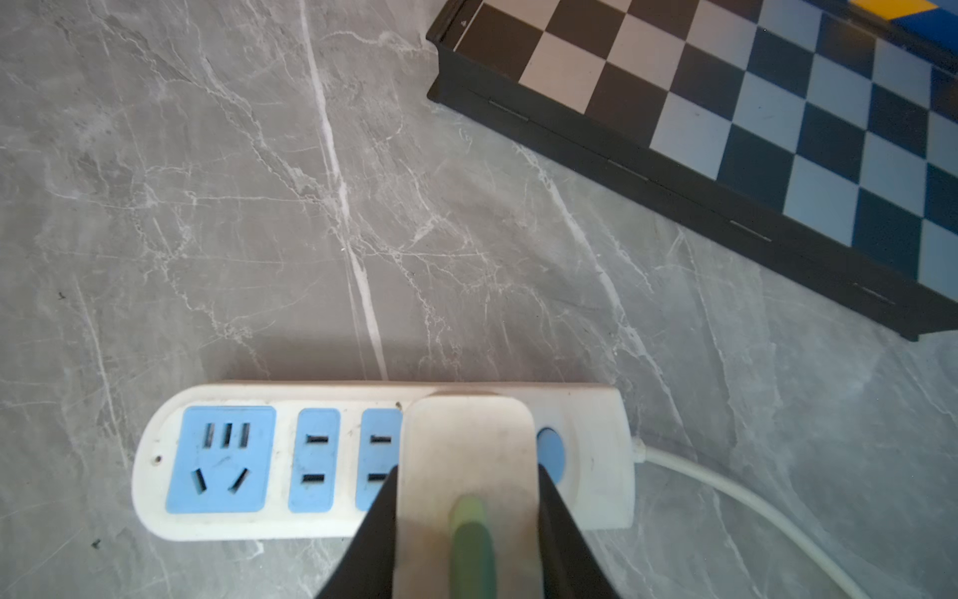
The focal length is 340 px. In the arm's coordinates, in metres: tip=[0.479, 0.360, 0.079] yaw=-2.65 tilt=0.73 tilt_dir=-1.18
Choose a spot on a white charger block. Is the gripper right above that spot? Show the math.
White charger block: pixel (467, 435)
Where the gripper would land: (470, 484)
Gap right in the picture ≈ -0.003 m
Gap up in the picture ≈ 0.015 m
Picture right, in the arm's axes = (cos(yaw), sin(yaw)) = (cos(-2.65), sin(-2.65)) = (-0.882, -0.472)
Picture up, in the arm's axes = (-sin(yaw), cos(yaw)) = (0.472, -0.882)
Move = gap right × picture right + gap up × picture up = -0.003 × (-0.882, -0.472) + 0.015 × (0.472, -0.882) = (0.010, -0.012) m
Target = tip + move = (0.479, 0.360) + (0.010, -0.012) = (0.489, 0.348) m
Length of the move = √(0.010² + (-0.012)²) = 0.016 m
Lined up (within 0.02 m)? 0.016 < 0.02, so yes
